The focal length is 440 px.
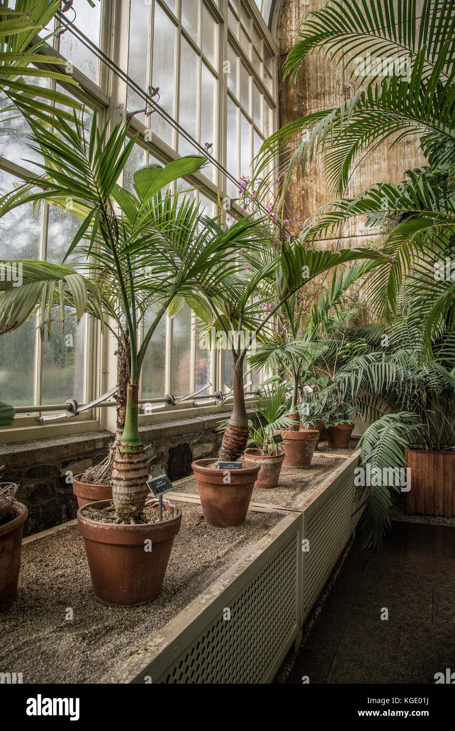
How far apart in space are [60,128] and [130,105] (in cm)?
191

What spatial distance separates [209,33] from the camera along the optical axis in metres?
3.87

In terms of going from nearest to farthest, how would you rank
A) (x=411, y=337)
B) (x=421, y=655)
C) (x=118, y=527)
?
(x=118, y=527)
(x=421, y=655)
(x=411, y=337)

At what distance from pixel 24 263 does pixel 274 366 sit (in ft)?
6.50

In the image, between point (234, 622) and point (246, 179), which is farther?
point (246, 179)

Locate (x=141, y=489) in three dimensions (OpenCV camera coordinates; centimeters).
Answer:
(-24, 35, 123)

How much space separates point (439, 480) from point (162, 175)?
11.8ft

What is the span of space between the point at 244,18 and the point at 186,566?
545 cm

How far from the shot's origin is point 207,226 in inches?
64.1

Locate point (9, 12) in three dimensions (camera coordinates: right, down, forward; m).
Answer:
(-0.37, -0.60, 0.75)

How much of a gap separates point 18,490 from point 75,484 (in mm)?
228

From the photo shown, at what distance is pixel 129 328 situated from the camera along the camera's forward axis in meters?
1.22

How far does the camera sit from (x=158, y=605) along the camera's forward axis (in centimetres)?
115

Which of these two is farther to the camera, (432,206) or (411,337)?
(411,337)

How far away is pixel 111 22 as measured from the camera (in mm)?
2471

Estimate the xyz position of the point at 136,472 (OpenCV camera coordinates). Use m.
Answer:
(-0.25, 0.30, 1.23)

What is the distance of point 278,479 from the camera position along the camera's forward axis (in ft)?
8.23

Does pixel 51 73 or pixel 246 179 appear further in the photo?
pixel 246 179

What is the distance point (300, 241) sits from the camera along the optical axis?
1.74m

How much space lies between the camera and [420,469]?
3.78 m

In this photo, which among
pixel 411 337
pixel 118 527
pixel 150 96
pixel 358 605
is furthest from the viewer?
pixel 411 337

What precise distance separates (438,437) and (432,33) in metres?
3.01

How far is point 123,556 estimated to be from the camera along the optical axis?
3.71ft
